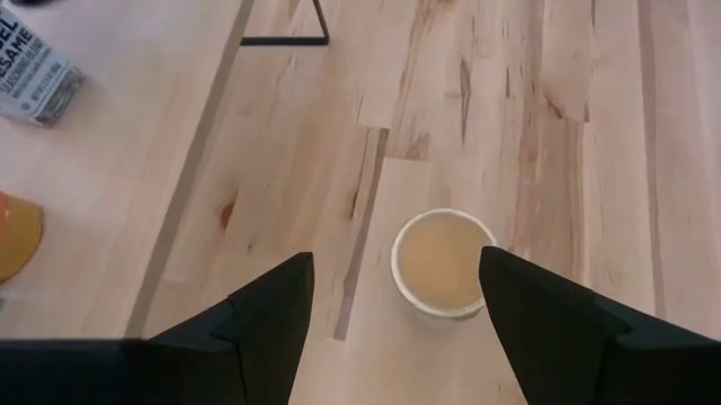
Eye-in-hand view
[request] The surface at [143, 191] vs the surface at [410, 83], which is nearer the lens? Reply in plain English.
[reply] In the depth comparison of the surface at [143, 191] and the surface at [410, 83], the closer one is the surface at [143, 191].
[request] Work out how far the surface at [87, 188] is from the camera's viewpoint. Reply in plain English.
[reply] Along the camera's viewing axis, the surface at [87, 188] is 19.4 centimetres out.
[request] The surface at [202, 317] from the surface at [649, 201], distance? Reply in plain English.
[reply] The segment joining the surface at [202, 317] and the surface at [649, 201] has a length of 35.1 centimetres.
[request] does the surface at [202, 317] exceed 10 centimetres in distance from the camera
Answer yes or no.
[reply] No.
